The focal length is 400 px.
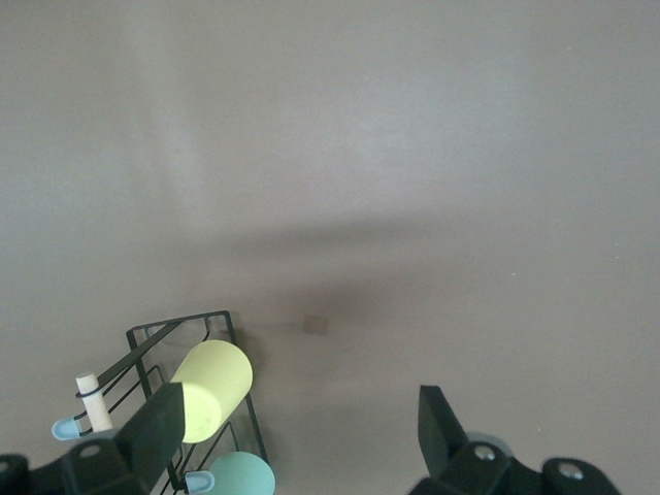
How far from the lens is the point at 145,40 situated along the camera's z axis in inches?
17.38

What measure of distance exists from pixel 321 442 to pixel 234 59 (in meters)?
0.474

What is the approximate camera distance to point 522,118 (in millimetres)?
429

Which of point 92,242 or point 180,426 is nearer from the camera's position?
point 180,426

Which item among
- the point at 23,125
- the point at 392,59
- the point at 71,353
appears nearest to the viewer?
the point at 392,59

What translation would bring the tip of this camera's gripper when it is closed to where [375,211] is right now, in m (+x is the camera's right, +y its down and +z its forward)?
(0.060, -0.102, 0.293)

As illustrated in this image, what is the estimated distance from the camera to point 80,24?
1.454ft

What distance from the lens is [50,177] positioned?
475 millimetres

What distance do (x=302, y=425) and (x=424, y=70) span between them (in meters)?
0.447

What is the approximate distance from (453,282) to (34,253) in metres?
0.514

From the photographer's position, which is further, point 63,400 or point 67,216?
point 63,400

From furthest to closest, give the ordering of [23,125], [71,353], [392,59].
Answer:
1. [71,353]
2. [23,125]
3. [392,59]

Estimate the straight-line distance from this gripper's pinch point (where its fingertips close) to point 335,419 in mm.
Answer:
374

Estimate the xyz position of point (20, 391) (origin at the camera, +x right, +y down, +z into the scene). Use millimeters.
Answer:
(-416, 190, 527)

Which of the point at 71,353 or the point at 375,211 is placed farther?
the point at 71,353

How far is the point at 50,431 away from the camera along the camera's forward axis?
21.03 inches

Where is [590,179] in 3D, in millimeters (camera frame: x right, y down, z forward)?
(284, -76, 435)

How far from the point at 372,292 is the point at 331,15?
30.9cm

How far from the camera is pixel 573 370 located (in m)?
0.472

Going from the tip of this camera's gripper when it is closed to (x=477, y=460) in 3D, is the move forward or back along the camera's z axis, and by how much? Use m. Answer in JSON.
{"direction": "back", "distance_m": 0.062}

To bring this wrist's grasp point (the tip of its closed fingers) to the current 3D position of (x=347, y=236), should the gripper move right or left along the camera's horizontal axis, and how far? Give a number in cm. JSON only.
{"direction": "right", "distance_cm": 2.7}

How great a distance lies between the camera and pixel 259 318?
1.601 feet

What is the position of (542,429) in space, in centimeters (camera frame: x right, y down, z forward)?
(25.9, 22.3, 48.7)

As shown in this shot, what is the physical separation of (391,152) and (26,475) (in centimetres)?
40.8

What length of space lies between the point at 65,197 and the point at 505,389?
58.2cm

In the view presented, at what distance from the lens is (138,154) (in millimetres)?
464

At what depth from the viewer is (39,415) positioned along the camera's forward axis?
531 millimetres
